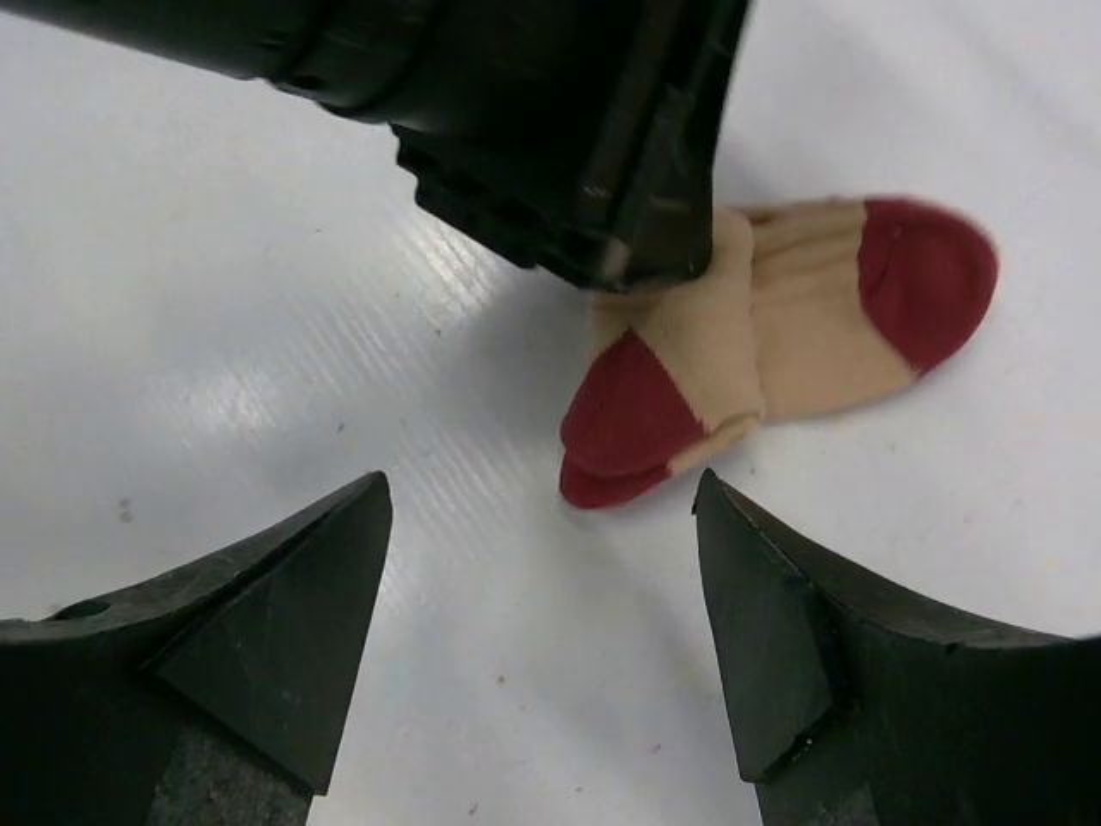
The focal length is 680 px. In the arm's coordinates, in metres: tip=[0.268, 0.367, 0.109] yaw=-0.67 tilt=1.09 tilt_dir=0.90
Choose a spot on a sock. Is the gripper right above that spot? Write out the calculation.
Sock: pixel (828, 302)
Where the gripper would land: (555, 517)
Gap right in the picture ≈ 0.100 m
Gap up in the picture ≈ 0.077 m
Picture right, in the arm's axes = (cos(yaw), sin(yaw)) = (cos(-0.67), sin(-0.67)) = (0.784, -0.621)
Picture up, in the arm's axes = (-sin(yaw), cos(yaw)) = (0.621, 0.784)
Move = gap right × picture right + gap up × picture up = 0.100 × (0.784, -0.621) + 0.077 × (0.621, 0.784) = (0.126, -0.002) m
Target = tip + move = (0.268, 0.367) + (0.126, -0.002) = (0.394, 0.365) m
Distance to move = √(0.126² + (-0.002)²) = 0.126 m
Lined up (within 0.02 m)? 0.126 ≥ 0.02, so no
